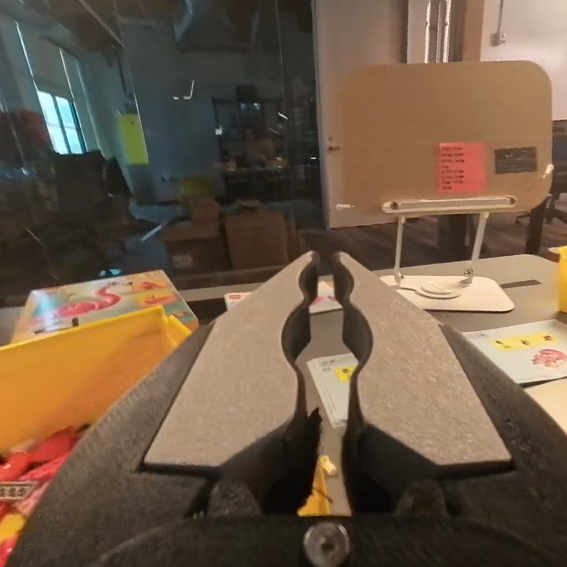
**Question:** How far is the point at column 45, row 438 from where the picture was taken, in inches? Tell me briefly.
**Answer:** The point at column 45, row 438 appears at a camera distance of 14.7in.

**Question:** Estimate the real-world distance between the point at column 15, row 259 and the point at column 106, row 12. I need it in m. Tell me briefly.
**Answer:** From the point at column 15, row 259 to the point at column 106, row 12 it is 3.009m.

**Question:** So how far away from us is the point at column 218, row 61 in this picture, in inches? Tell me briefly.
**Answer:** Measured from the camera, the point at column 218, row 61 is 180.0in away.

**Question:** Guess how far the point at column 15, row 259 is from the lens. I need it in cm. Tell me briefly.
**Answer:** The camera is separated from the point at column 15, row 259 by 377.5cm.

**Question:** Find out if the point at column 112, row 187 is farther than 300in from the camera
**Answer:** No

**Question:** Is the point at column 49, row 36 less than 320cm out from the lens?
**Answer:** No

